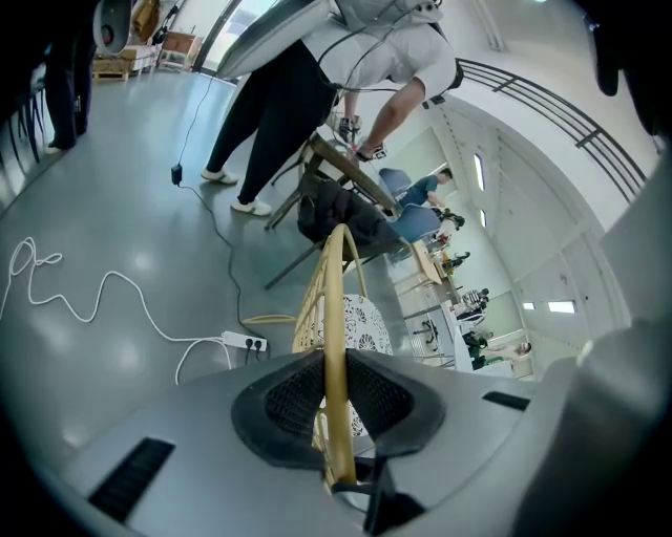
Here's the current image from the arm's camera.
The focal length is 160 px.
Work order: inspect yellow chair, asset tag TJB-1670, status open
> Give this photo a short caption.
A gripper closes around a yellow chair's frame in a bright room where people are working.
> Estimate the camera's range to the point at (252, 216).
37.8 inches
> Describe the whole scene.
A wide, fisheye view shows a bright indoor space with a grey floor, white walls and a dark railing above. A gripper in the foreground is around a yellow bar, and a person in a white top and black trousers bends over nearby. Other people, chairs and cluttered tables are in the background.
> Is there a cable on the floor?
Yes, cables run across the floor.
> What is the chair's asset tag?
The chair's asset tag is TJB-1670.
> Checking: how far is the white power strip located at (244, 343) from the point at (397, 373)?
30.2 inches
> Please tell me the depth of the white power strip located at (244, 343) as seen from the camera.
24.4 inches
